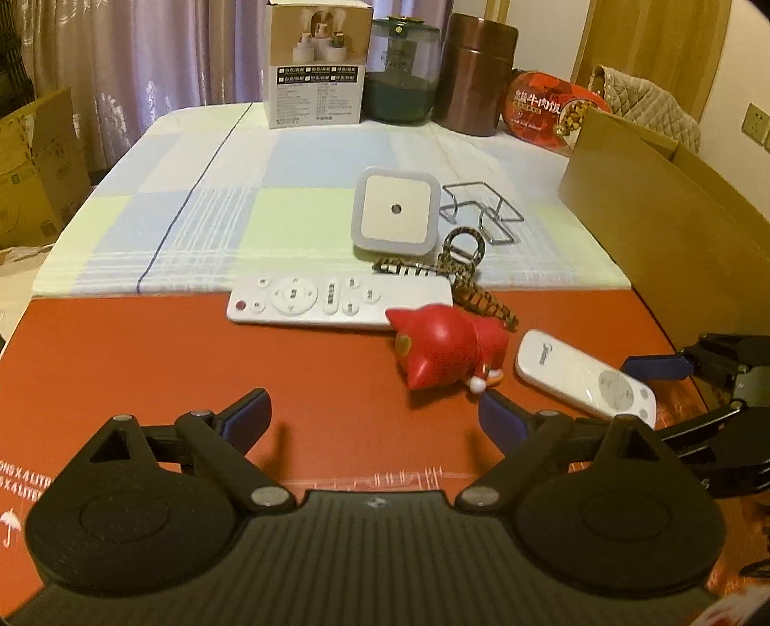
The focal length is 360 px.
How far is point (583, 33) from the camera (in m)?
0.46
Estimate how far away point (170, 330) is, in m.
0.21
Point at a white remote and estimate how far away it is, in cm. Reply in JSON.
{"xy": [586, 383], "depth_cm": 19.9}
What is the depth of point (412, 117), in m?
0.48
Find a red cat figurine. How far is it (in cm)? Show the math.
Location: (445, 344)
Endpoints: (443, 384), (448, 306)
Apparent size = √((448 − 443)² + (384 − 306)²) = 78 px
Physical size ≈ 4.2 cm
Depth = focal length × physical size ÷ apparent size = 360 × 4.2 ÷ 78 = 19.4 cm
